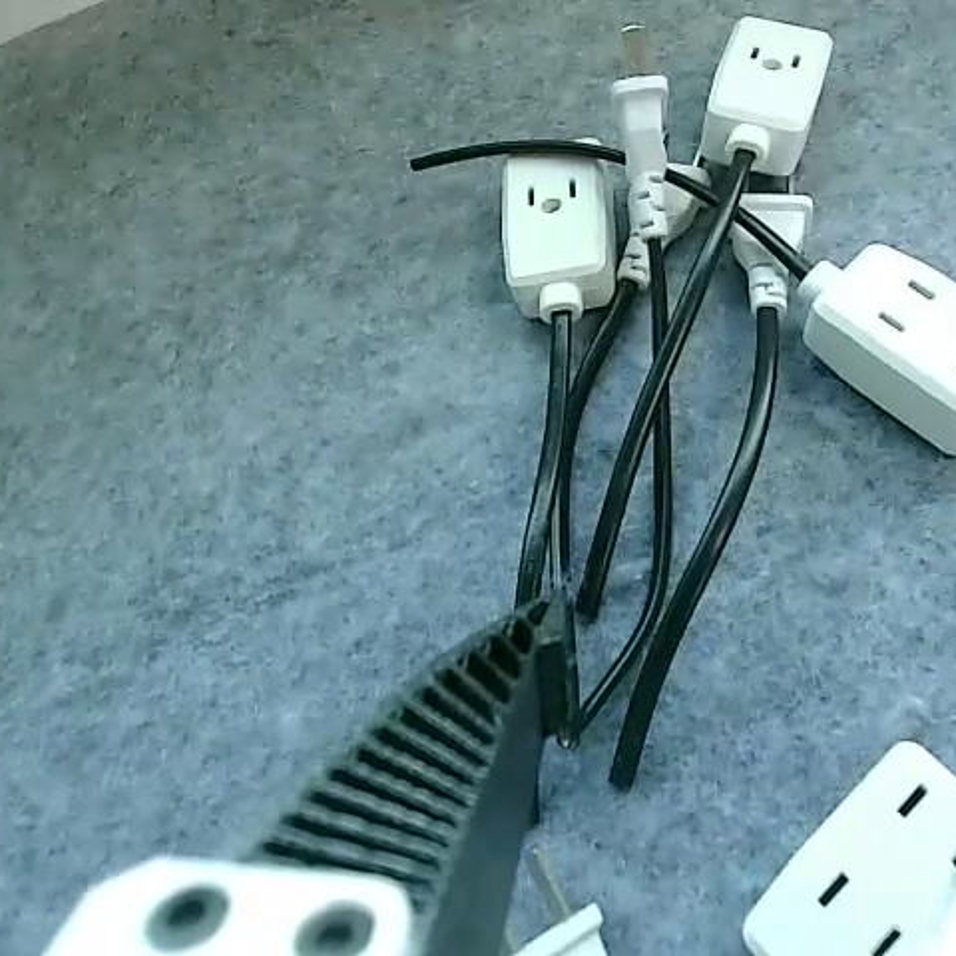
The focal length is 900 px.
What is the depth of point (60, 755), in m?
0.216
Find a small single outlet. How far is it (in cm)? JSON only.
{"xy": [558, 214], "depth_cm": 24.7}
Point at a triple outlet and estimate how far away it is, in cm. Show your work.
Location: (925, 341)
Edges: (868, 397), (951, 281)
Span in pixels = √((951 − 868)² + (397 − 281)²) = 143 px
Physical span ≈ 3.3 cm
Distance from the camera = focal length × physical span ÷ span in pixels = 900 × 3.3 ÷ 143 = 20.8 cm
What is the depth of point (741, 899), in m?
0.180
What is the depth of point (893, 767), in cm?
17.8
